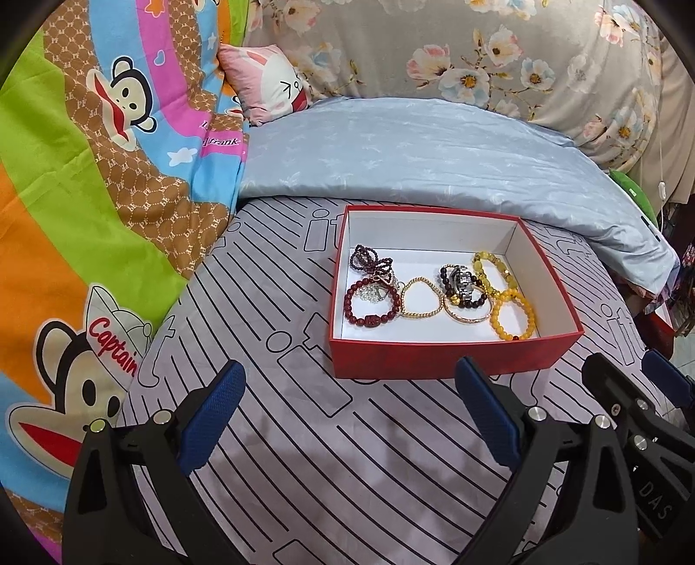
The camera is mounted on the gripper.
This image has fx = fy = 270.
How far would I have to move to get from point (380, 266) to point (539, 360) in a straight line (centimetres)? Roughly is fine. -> 21
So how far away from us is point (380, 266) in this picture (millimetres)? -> 311
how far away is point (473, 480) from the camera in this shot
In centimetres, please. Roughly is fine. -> 15
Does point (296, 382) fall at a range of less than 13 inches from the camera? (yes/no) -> Yes
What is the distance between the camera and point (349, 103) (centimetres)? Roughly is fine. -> 86
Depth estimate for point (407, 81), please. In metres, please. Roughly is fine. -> 0.86
